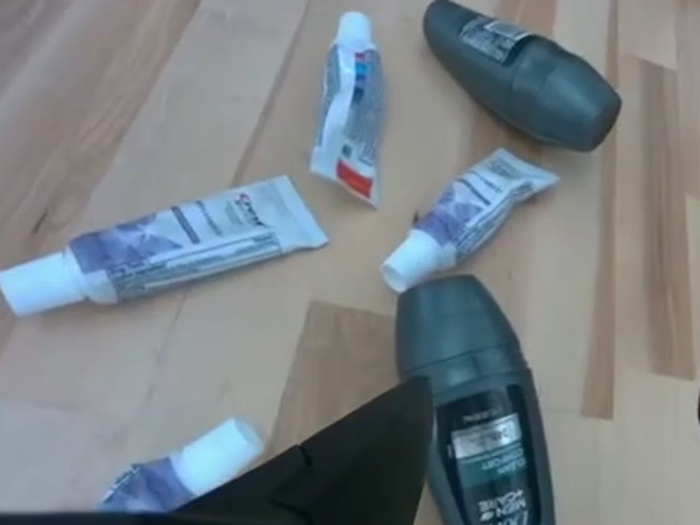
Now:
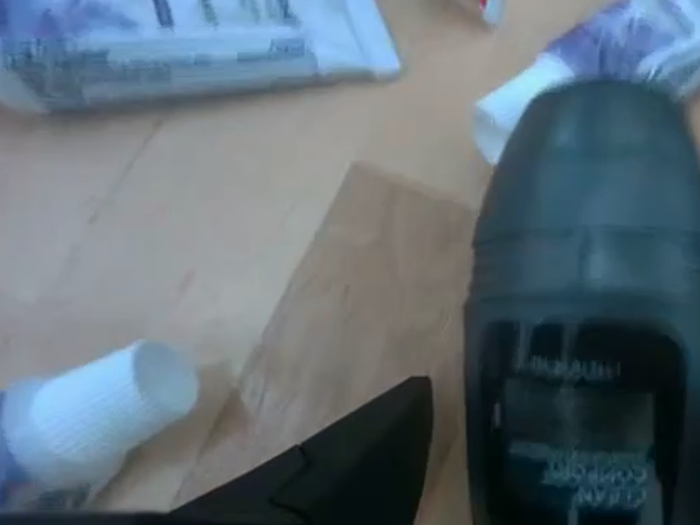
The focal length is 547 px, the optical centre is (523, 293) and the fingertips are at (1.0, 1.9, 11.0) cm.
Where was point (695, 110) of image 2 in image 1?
[498, 238]
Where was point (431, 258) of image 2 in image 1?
[367, 347]
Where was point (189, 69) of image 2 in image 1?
[208, 264]
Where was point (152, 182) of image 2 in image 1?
[190, 332]
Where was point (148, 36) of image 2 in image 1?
[187, 250]
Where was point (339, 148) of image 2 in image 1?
[298, 293]
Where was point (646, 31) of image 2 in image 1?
[466, 208]
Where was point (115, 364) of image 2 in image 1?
[226, 432]
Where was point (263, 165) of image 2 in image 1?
[256, 311]
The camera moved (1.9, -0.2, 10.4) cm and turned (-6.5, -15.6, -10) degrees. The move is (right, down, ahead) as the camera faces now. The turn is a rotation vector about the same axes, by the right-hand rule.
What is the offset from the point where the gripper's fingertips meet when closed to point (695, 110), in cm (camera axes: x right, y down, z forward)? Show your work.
In image 1: (498, 238)
Lens distortion: small
Without the rotation = (498, 238) rotated by (6.5, 15.6, 10) degrees = (666, 182)
Shift in y = 182 - 110 = 72 px
Pixels from centre = 182 - 293 = -111 px
Depth = (focal length · move down - pixels from centre · move ahead) / shift = (547 · (-0.2) - (-111) · 10.4) / 72 = (-109.4 - (-1154.4)) / 72 = 1045 / 72 = 14.5 cm
Right of the camera = (x - centre x) · depth / focal length = (695 - 523) · 14.5 / 547 = 4.6 cm
Down from the camera = (y - centre y) · depth / focal length = (110 - 293) · 14.5 / 547 = -4.9 cm
Offset = (right, down, depth) - fingertips = (4.6, -4.9, 14.5) - (1.0, 1.9, 11.0) = (3.6, -6.8, 3.5) cm
Is that point where the fingertips would close? no
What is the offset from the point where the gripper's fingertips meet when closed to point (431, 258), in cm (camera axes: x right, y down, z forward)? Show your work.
In image 1: (367, 347)
Lens distortion: small
Without the rotation = (367, 347) rotated by (6.5, 15.6, 10) degrees = (518, 270)
Shift in x = 518 - 431 = 87 px
Pixels from centre = 518 - 523 = -5 px
Depth = (focal length · move right - pixels from centre · move ahead) / shift = (547 · 1.9 - (-5) · 10.4) / 87 = (1039.3 - (-52)) / 87 = 1091.3 / 87 = 12.5 cm
Right of the camera = (x - centre x) · depth / focal length = (431 - 523) · 12.5 / 547 = -2.1 cm
Down from the camera = (y - centre y) · depth / focal length = (258 - 293) · 12.5 / 547 = -0.8 cm
Offset = (right, down, depth) - fingertips = (-2.1, -0.8, 12.5) - (1.0, 1.9, 11.0) = (-3.1, -2.7, 1.5) cm
Is that point where the fingertips would close? no
